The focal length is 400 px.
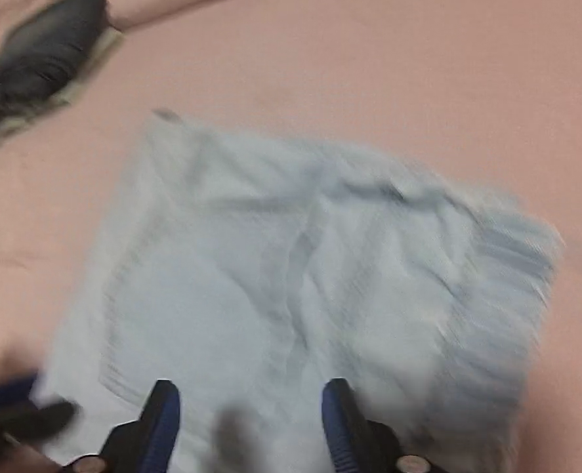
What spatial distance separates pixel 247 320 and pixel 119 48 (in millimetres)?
552

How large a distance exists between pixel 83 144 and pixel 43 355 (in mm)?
243

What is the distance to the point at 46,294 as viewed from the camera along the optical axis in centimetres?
26.2

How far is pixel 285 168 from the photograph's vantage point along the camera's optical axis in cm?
19.6

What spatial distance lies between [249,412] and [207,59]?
0.363 meters

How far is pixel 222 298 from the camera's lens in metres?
0.185

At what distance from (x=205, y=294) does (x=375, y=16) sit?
1.017 ft

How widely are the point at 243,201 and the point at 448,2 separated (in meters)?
0.303

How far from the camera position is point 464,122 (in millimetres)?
226

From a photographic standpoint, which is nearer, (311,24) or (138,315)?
(138,315)

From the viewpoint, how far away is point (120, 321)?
0.655 ft

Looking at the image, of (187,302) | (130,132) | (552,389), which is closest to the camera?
(552,389)

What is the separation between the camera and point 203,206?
0.214 m

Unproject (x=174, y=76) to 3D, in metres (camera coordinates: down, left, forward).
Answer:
(-0.174, 0.120, 0.399)

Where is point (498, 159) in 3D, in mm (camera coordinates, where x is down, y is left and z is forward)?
(-45, -116, 203)

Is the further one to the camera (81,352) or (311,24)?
(311,24)

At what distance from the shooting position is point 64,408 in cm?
16.8

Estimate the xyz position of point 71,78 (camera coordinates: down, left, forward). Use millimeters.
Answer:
(-235, 303, 486)

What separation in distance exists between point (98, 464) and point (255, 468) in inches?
3.52

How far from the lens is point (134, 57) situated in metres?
0.489

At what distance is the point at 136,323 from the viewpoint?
19.6cm

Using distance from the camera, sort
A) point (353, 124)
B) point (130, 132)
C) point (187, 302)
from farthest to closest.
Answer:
point (130, 132) → point (353, 124) → point (187, 302)

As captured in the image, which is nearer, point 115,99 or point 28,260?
point 28,260
